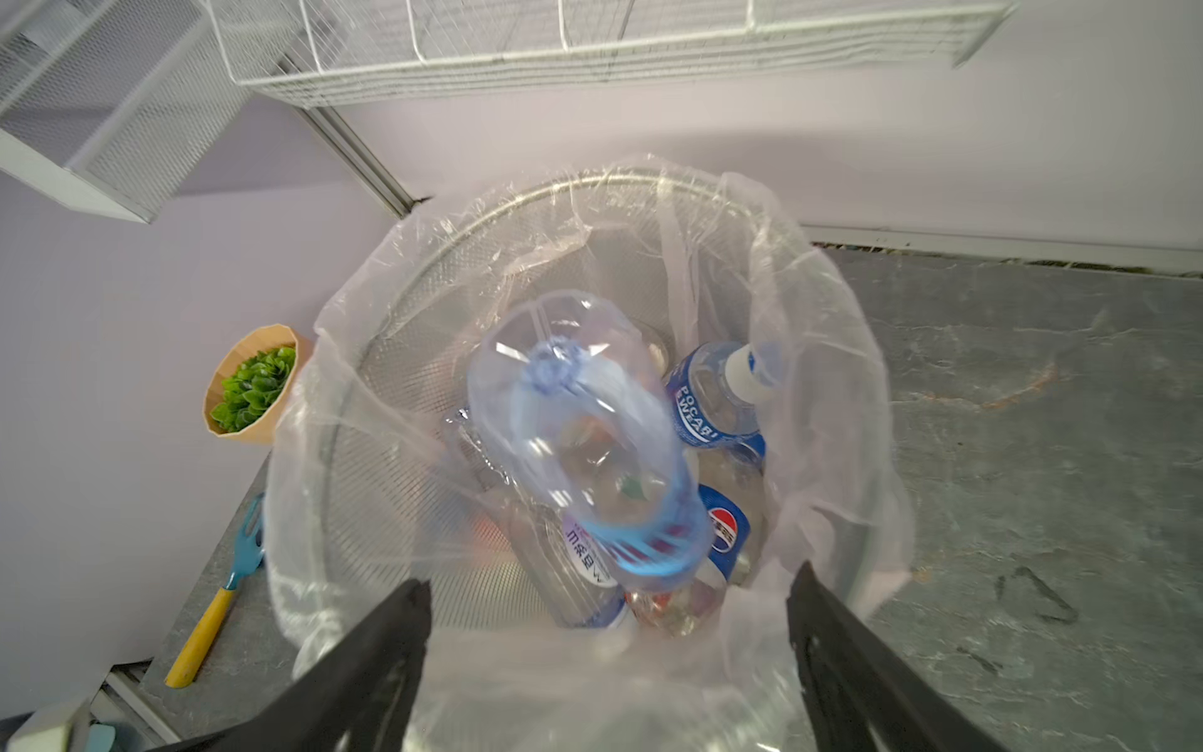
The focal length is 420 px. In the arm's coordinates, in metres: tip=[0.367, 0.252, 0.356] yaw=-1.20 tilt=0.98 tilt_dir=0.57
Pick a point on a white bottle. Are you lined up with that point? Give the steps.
White bottle: at (716, 385)
Going straight down, the gripper lands at: (710, 599)
Offset right in the picture ~ 0.030 m
Offset up in the picture ~ 0.111 m
Picture right, in the arm's axes = (cos(yaw), sin(yaw)) = (cos(-1.20), sin(-1.20)) = (0.362, -0.932)
Picture up, in the arm's axes = (-sin(yaw), cos(yaw)) = (0.932, 0.362)
Move = offset right * picture right + offset up * picture up = 0.030 * (0.362, -0.932) + 0.111 * (0.932, 0.362) = (0.114, 0.012) m
Goal = tip + move = (0.367, 0.252) + (0.114, 0.012) = (0.481, 0.264) m
Length of the move = sqrt(0.114**2 + 0.012**2) = 0.115 m
Lined up (within 0.02 m)? 0.115 >= 0.02, so no
